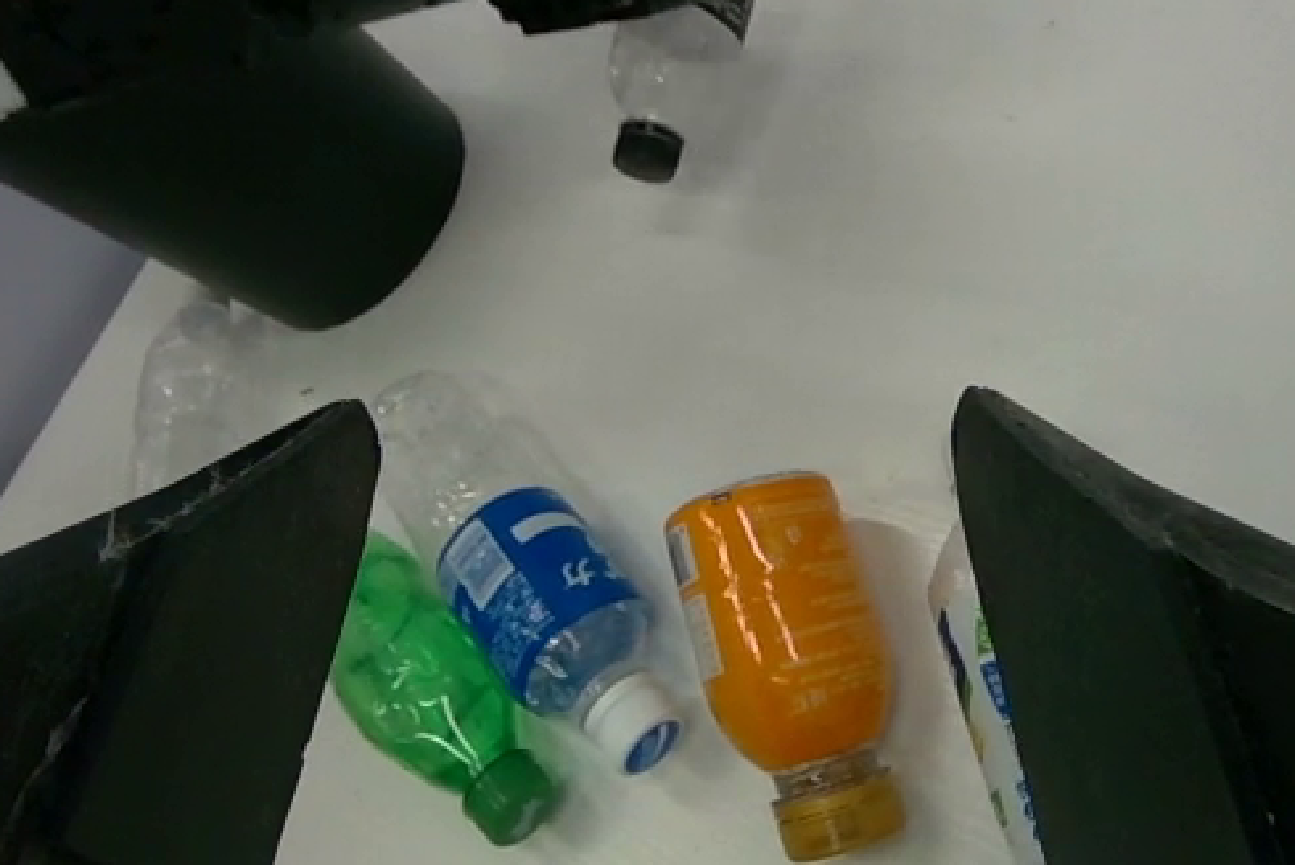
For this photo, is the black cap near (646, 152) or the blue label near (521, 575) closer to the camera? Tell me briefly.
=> I'd say the blue label.
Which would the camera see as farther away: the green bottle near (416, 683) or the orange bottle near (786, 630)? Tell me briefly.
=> The farther one is the green bottle.
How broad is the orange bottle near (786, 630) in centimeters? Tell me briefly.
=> Just about 5.9 cm.
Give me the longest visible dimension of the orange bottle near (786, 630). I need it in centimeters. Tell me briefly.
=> close to 11.5 cm
